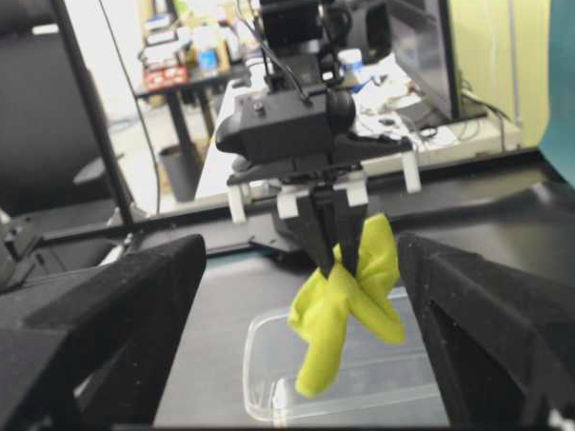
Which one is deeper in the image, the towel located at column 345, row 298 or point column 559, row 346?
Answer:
The towel located at column 345, row 298.
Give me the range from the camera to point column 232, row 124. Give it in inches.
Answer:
Approx. 17.8 in.
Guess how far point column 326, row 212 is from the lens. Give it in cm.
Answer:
Approx. 47.5 cm.
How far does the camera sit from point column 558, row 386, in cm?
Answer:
Approx. 8.4 cm.
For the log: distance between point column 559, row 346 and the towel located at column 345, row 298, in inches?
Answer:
Approx. 12.0 in.
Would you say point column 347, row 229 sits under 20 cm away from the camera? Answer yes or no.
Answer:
No.
